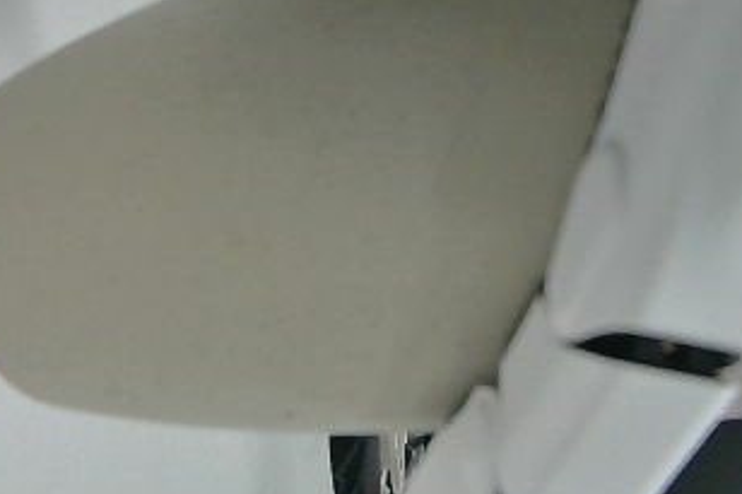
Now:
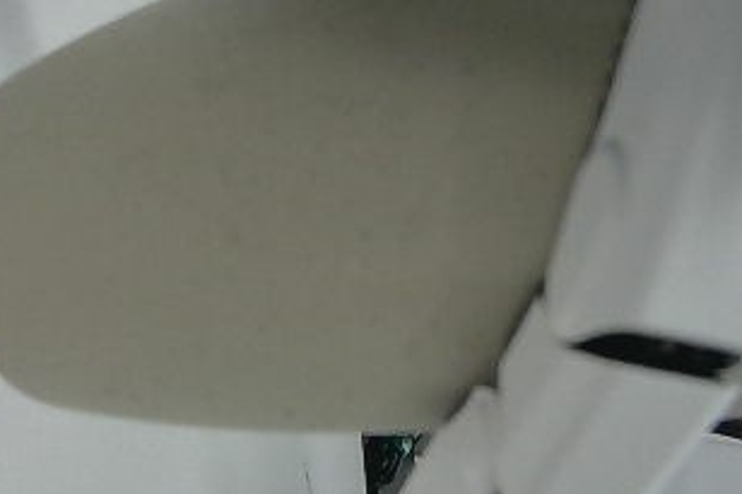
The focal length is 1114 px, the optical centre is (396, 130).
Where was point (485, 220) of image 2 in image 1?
moved
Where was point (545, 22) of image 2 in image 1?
moved
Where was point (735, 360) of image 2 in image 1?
on the gripper
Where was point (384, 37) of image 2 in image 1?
moved
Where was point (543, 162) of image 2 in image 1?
moved
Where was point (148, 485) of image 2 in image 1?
out of view
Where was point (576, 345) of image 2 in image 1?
on the gripper
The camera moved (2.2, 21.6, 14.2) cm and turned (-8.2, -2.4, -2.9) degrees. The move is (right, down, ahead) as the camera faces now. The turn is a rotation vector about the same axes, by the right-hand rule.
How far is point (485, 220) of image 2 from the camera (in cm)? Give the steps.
Match in image 1: it moved, so can't triangulate
Estimated depth ~ 10.6 cm
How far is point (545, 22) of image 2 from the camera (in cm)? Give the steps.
Match in image 1: it moved, so can't triangulate
Estimated depth ~ 10.6 cm
